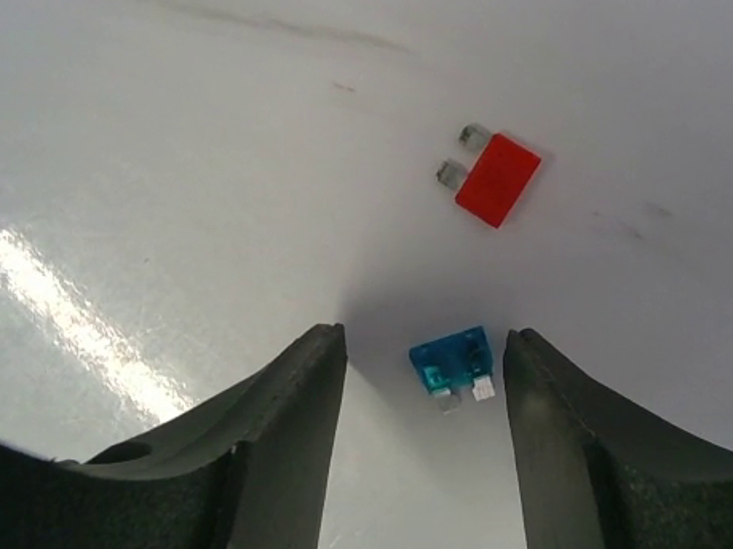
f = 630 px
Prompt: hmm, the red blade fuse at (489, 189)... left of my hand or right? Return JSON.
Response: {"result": "right"}

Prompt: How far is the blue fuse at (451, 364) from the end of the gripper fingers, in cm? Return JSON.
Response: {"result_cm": 1.3}

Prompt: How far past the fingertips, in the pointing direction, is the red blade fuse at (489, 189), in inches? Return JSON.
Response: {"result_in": 1.0}

